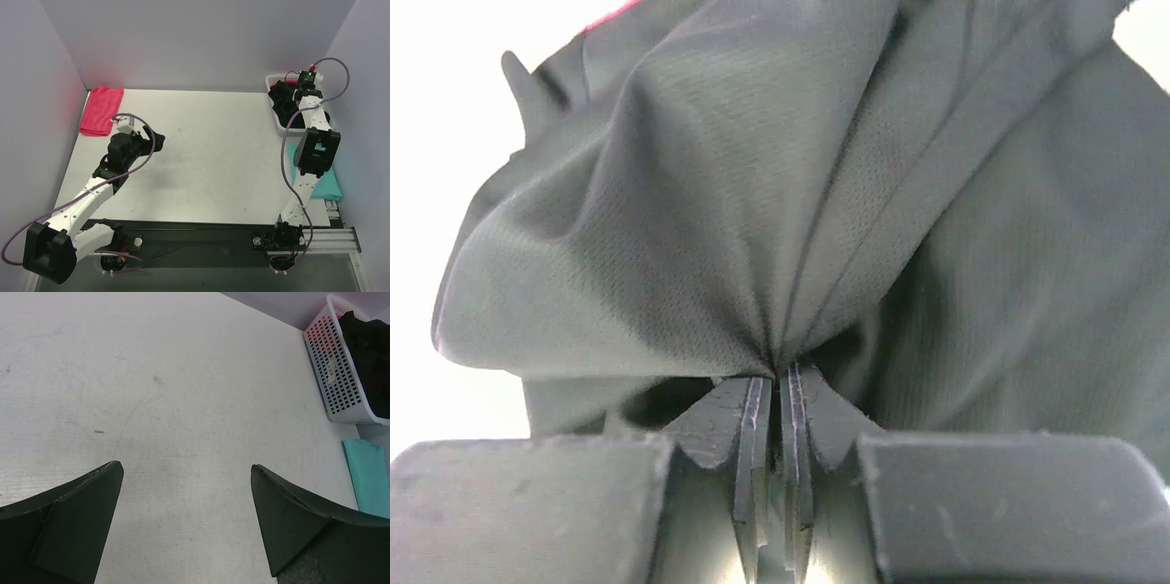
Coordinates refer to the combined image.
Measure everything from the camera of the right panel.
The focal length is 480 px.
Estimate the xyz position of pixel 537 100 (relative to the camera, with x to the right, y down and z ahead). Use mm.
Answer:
(-102, -80, 201)

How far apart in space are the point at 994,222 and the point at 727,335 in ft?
0.325

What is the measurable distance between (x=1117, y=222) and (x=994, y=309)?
2.21 inches

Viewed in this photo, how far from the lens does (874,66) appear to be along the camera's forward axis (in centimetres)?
14.5

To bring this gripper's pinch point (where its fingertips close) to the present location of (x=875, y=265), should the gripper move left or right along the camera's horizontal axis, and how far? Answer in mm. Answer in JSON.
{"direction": "right", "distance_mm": 32}

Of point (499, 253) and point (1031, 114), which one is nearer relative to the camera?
point (499, 253)

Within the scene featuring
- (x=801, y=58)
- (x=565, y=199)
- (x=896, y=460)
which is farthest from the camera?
(x=565, y=199)

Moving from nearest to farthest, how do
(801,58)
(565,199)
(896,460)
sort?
(896,460) < (801,58) < (565,199)

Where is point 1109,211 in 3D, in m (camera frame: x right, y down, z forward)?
(0.116, -0.028, 0.166)

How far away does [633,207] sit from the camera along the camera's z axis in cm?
14.3

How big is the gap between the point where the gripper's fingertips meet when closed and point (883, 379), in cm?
4.2

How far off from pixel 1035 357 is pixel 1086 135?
0.083 m

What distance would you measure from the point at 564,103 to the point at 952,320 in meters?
0.176

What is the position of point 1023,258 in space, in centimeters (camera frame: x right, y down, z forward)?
(8.3, -1.1, 16.1)

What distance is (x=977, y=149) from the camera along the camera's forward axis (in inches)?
6.09

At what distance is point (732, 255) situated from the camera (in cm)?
14.1

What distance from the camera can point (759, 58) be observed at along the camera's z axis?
0.137 metres

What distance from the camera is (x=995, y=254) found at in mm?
160

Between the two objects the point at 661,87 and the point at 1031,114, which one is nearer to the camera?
the point at 661,87

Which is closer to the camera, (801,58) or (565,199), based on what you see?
(801,58)

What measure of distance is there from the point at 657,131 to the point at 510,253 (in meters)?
0.058

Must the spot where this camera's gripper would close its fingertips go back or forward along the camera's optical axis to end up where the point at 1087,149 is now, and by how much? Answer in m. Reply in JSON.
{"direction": "forward", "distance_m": 0.021}

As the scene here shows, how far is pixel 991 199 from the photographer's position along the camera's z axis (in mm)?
163

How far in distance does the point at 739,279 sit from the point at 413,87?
213mm

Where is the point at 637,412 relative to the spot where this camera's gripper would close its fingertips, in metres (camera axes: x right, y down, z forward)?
(-0.044, 0.023, 0.012)

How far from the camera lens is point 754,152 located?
0.139 m

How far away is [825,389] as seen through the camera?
3.97 inches
